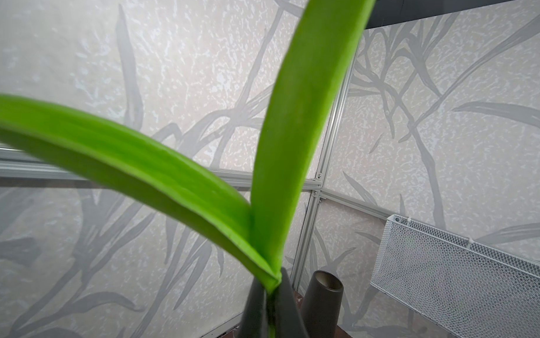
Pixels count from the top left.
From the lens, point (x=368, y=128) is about 68 centimetres away.
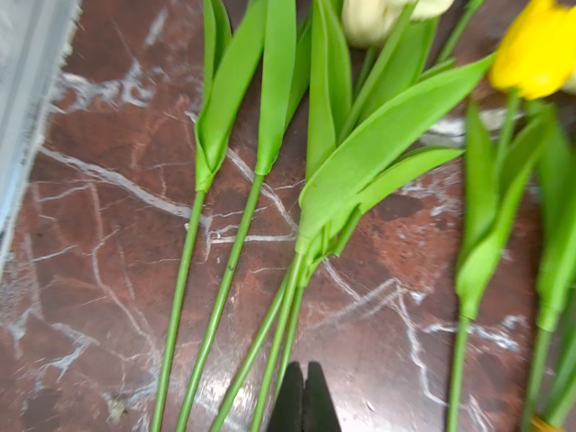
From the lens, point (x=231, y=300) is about 20 centimetres away.
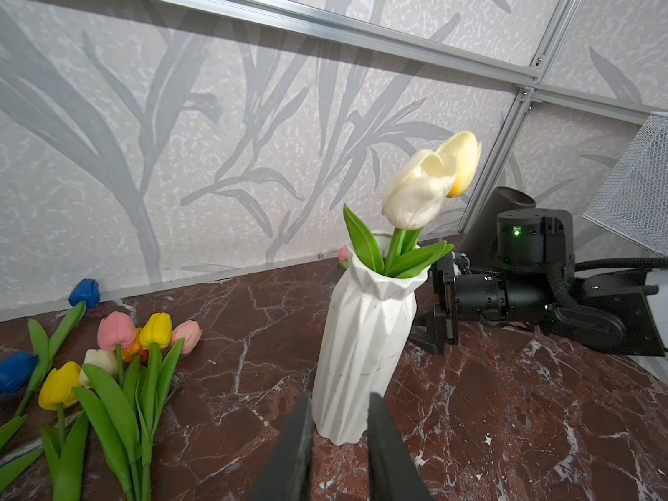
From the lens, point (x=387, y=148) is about 59 centimetres away.
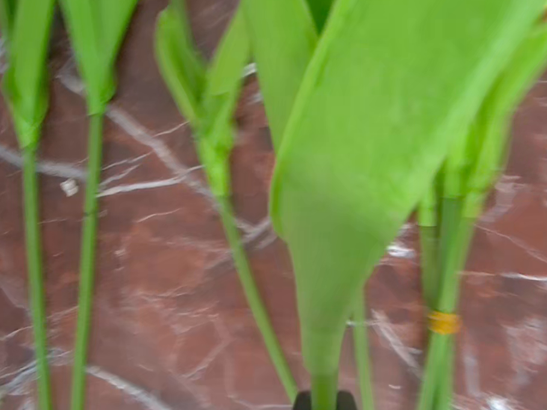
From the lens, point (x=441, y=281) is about 22 centimetres away.
